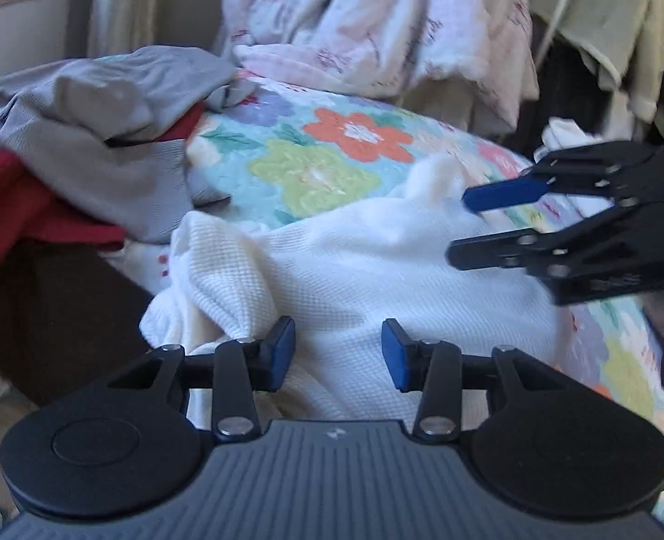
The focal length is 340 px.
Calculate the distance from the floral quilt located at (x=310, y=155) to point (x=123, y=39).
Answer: 76.5 cm or so.
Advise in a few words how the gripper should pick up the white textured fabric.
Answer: Pinch a raised fold gently.
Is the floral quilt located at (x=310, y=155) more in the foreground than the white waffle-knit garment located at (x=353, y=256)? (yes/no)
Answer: no
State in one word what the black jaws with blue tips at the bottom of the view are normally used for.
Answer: Gripping
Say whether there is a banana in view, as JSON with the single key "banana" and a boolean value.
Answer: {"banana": false}
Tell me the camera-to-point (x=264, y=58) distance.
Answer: Around 56.9 cm.
